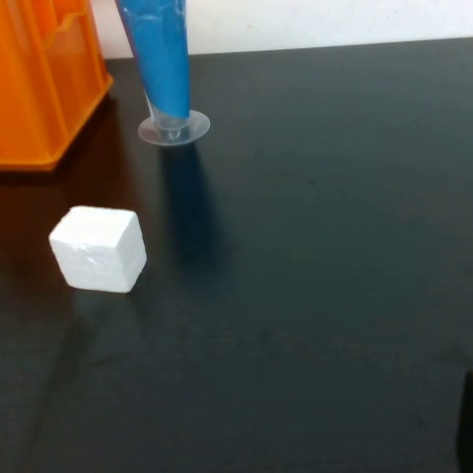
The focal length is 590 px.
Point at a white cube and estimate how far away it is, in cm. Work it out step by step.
Pixel: (97, 241)
Edges: (50, 244), (145, 253)
Apparent size = √((145 − 50)² + (253 − 244)²) = 95 px
True size ≈ 4.7 cm
Distance from the camera = focal length × true size ÷ apparent size = 590 × 4.7 ÷ 95 = 29.2 cm
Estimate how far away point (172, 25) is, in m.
0.374
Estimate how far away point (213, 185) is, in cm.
38.1
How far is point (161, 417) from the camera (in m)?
0.242
